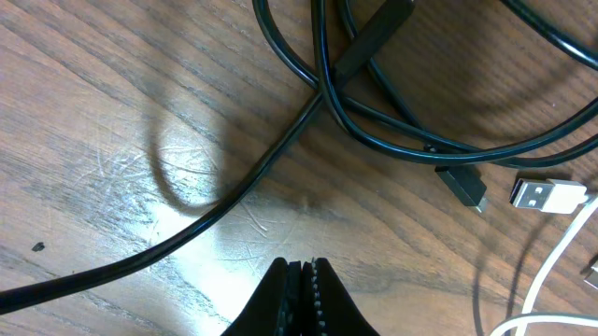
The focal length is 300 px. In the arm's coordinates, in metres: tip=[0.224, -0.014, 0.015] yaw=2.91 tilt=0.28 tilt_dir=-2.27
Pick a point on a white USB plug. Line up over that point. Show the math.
White USB plug: at (553, 196)
Spot straight below the gripper: (289, 237)
Gap right in the image ~ 0.109 m
Gap up in the image ~ 0.016 m
Image right, in the arm's axes = (cos(yaw), sin(yaw)) = (cos(2.91), sin(2.91)) = (-0.973, 0.230)
Image up, in the arm's axes = (-sin(yaw), cos(yaw)) = (-0.230, -0.973)
Move = gap right * image right + gap up * image up = 0.109 * (-0.973, 0.230) + 0.016 * (-0.230, -0.973) = (-0.110, 0.010) m
Target = tip + move = (0.224, -0.014) + (-0.110, 0.010) = (0.114, -0.004) m
Length of the move = sqrt((-0.110)**2 + 0.010**2) = 0.110 m
Already lined up (within 0.02 m)? 0.110 >= 0.02, so no
